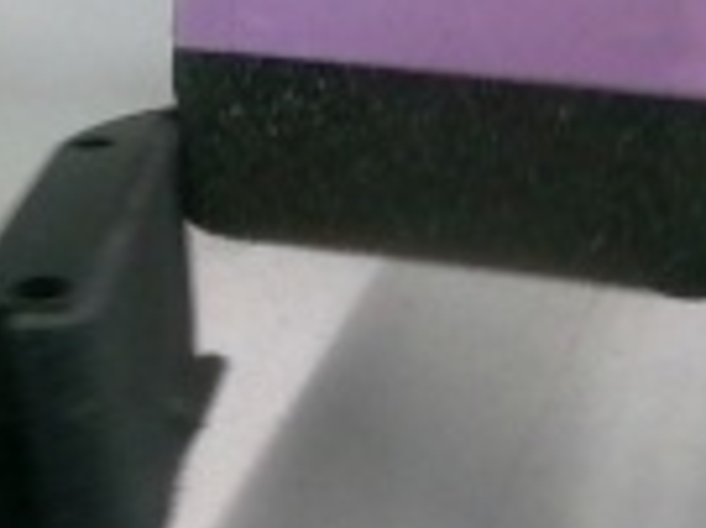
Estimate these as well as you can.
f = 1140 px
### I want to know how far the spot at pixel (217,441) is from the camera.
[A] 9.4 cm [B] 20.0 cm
B

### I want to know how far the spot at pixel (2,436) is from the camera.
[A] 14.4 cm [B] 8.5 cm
B

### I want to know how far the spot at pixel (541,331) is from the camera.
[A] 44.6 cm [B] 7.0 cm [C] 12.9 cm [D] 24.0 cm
D

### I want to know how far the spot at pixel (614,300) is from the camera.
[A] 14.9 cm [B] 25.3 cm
B

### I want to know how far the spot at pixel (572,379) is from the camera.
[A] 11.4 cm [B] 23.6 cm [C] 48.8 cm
B

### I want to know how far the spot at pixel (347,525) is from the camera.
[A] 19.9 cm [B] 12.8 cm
A

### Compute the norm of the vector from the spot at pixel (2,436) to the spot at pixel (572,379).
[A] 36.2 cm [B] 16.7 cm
B

